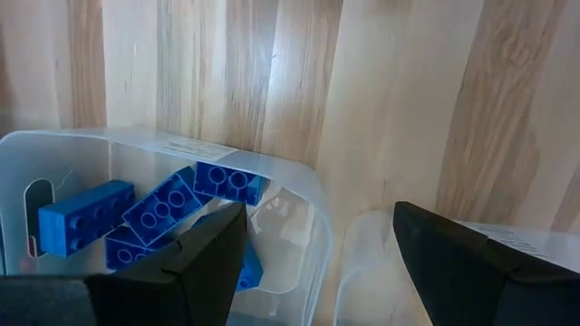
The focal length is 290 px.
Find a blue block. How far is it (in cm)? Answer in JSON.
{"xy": [77, 220], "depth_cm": 19.6}
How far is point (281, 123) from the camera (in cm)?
22.3
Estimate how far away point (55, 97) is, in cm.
24.1
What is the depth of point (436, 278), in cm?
8.1
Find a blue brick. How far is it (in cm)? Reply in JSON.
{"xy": [172, 202], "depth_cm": 22.6}
